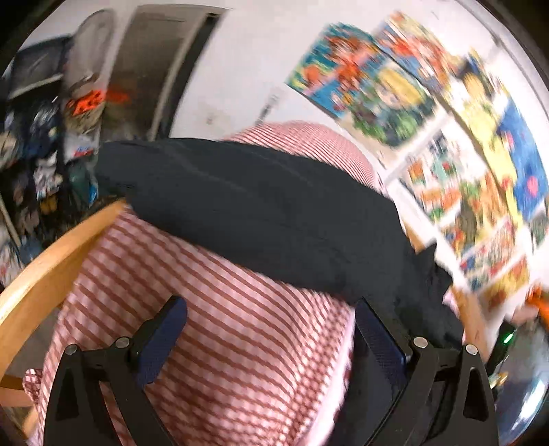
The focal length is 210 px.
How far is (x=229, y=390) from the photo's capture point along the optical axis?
102 mm

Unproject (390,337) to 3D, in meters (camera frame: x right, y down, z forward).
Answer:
(0.051, 0.042, 0.073)

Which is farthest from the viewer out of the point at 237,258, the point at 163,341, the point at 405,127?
the point at 405,127

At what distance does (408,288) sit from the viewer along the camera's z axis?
1.155 ft

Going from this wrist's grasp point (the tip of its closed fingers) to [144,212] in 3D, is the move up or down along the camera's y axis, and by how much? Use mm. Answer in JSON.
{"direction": "up", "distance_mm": 52}

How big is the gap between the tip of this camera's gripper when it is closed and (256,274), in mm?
26

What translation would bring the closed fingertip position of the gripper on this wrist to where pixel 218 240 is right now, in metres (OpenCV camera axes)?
(-0.036, -0.033, 0.012)

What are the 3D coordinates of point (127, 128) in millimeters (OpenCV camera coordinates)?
(-909, -696, 981)

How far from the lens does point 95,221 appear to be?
0.418ft

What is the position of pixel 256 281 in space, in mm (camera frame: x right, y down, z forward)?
(-10, 31, 151)

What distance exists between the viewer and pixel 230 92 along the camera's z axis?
2.451 feet

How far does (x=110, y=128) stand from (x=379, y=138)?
5.353 feet

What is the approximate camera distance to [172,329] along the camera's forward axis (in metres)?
0.090

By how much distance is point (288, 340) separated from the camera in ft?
0.470

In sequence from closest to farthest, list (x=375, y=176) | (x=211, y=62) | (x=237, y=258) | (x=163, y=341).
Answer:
(x=163, y=341) → (x=237, y=258) → (x=375, y=176) → (x=211, y=62)

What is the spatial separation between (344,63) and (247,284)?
79.7 cm

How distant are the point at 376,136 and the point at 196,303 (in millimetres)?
776

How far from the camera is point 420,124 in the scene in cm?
52.8

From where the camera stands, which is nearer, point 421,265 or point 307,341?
point 307,341

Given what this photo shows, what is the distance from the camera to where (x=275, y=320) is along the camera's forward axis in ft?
0.468

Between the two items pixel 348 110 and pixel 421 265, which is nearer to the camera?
pixel 421 265

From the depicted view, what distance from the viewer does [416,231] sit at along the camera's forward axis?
0.739 meters

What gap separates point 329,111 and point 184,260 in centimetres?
75.5

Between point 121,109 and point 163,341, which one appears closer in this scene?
point 163,341

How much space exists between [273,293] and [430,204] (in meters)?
0.823

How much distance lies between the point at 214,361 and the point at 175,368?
0.080 ft

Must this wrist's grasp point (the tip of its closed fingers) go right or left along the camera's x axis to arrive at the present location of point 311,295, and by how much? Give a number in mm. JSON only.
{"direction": "right", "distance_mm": 36}
